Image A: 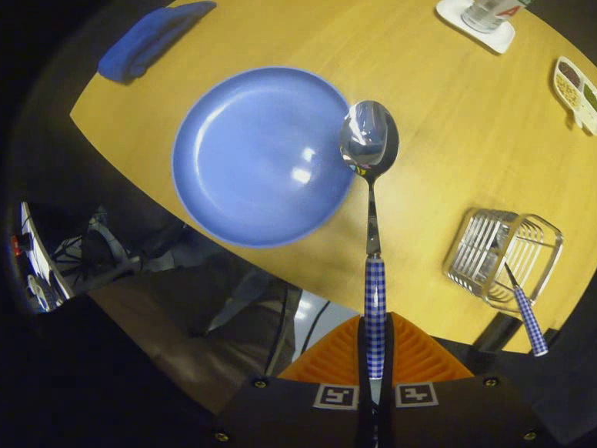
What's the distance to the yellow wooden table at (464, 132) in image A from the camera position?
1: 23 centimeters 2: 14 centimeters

1

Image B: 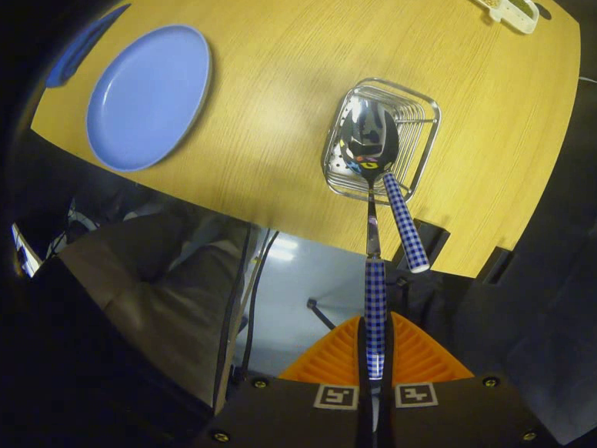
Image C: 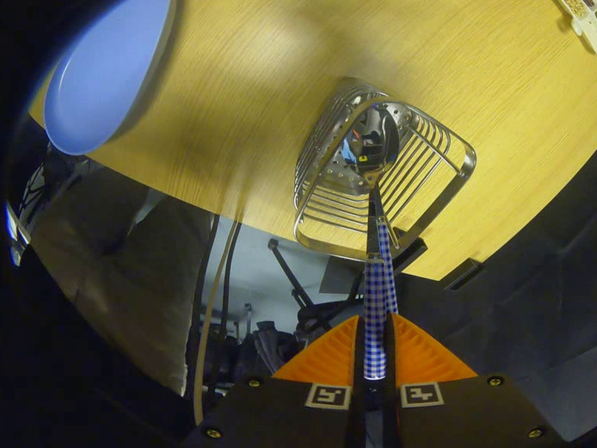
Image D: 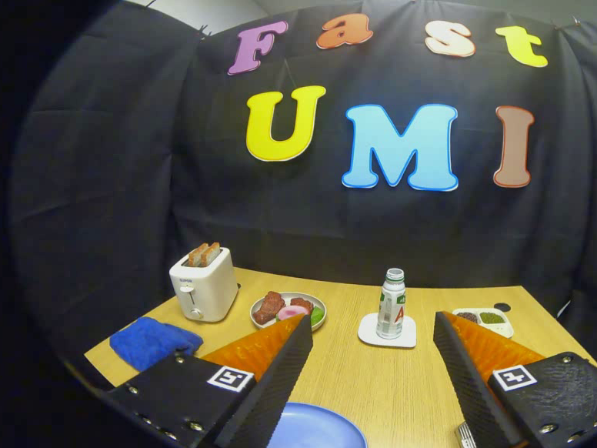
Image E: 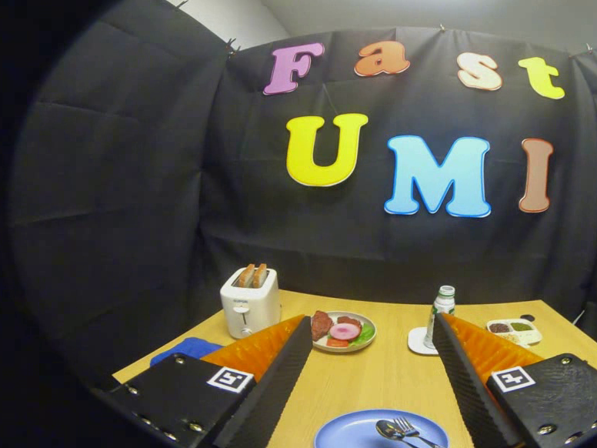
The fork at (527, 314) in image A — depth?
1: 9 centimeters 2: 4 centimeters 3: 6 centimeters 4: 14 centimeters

4

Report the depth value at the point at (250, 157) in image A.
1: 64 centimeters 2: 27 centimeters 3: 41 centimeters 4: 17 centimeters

2

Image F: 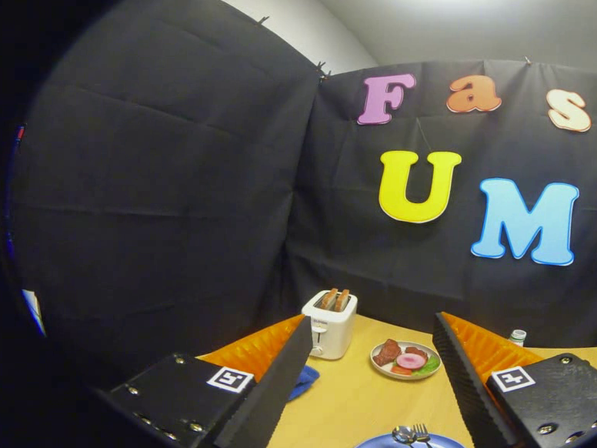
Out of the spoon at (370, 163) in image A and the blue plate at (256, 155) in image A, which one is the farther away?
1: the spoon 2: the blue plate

2

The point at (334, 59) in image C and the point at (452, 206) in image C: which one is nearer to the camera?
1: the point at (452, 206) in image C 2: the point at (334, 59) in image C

2

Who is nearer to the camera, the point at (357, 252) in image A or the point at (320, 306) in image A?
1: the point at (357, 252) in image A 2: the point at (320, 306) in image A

1

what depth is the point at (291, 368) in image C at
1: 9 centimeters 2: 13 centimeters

1

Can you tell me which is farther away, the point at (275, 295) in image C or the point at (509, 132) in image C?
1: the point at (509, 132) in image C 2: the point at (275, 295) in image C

2

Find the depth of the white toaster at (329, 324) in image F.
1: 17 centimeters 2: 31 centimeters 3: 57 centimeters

3

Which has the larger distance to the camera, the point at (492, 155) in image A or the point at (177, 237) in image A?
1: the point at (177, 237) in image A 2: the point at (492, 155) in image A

1

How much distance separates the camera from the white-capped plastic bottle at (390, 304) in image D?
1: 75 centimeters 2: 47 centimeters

2

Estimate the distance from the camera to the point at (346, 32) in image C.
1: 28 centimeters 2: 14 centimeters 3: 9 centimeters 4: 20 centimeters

2

